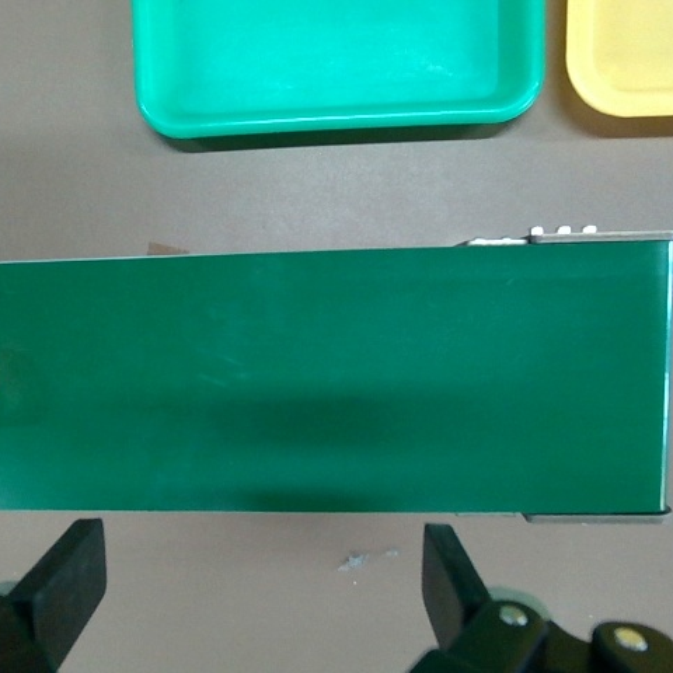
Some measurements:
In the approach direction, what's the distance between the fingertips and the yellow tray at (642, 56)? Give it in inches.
8

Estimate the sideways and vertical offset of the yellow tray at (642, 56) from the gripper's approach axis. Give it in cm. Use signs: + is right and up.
23, 22

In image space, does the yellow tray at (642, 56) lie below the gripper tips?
no

